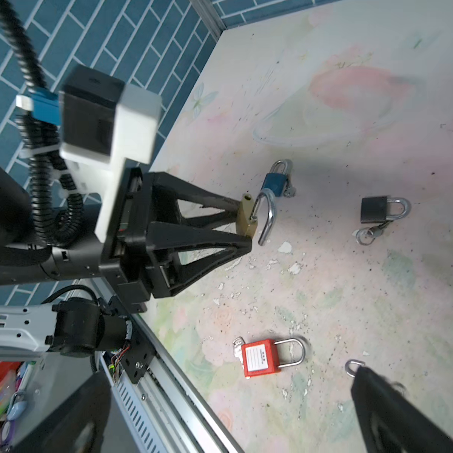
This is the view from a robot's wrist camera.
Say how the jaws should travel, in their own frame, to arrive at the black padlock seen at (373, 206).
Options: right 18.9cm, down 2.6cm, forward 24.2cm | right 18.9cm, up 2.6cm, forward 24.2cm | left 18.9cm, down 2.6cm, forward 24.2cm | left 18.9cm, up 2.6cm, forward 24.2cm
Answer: right 18.9cm, down 2.6cm, forward 24.2cm
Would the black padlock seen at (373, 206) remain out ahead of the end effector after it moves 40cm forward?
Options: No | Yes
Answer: No
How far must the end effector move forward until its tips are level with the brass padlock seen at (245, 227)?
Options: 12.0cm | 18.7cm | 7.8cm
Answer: 12.0cm
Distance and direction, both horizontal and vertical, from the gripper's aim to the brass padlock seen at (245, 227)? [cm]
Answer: right 1.6cm, up 0.3cm
